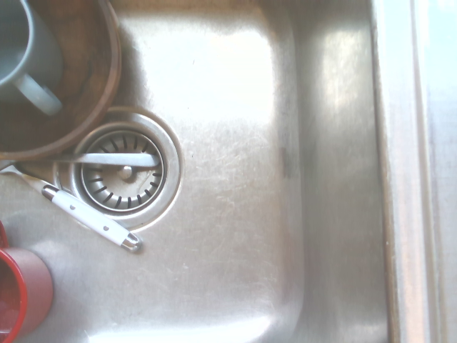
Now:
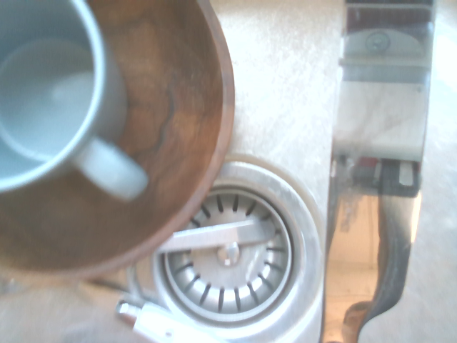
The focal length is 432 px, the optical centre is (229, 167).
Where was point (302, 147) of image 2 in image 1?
[174, 107]
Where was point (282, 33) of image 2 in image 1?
[171, 34]
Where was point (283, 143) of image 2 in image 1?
[163, 103]
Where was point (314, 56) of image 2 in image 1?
[189, 51]
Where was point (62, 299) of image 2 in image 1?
[11, 183]
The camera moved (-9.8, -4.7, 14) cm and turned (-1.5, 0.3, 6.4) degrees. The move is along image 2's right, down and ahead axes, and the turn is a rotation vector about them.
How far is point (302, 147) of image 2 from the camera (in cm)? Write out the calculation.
In image 1: (174, 107)
Lens distortion: small
With the camera's turn undone = (174, 107) rotated by (1.5, -0.3, -6.4) degrees = (164, 102)
Shift in x = 164 - 302 = -138 px
Pixels from centre = 164 - 229 = -65 px
Depth = (focal length × move right - pixels from centre × move ahead) / shift = (432 × (-9.8) - (-65) × 14) / (-138) = (-4233.6 - (-910)) / (-138) = -3323.6 / (-138) = 24.1 cm
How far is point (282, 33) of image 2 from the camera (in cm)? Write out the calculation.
In image 1: (171, 34)
Lens distortion: small
With the camera's turn undone = (171, 34) rotated by (1.5, -0.3, -6.4) degrees = (153, 29)
Shift in x = 153 - 282 = -129 px
Pixels from centre = 153 - 229 = -76 px
Depth = (focal length × move right - pixels from centre × move ahead) / shift = (432 × (-9.8) - (-76) × 14) / (-129) = (-4233.6 - (-1064)) / (-129) = -3169.6 / (-129) = 24.6 cm
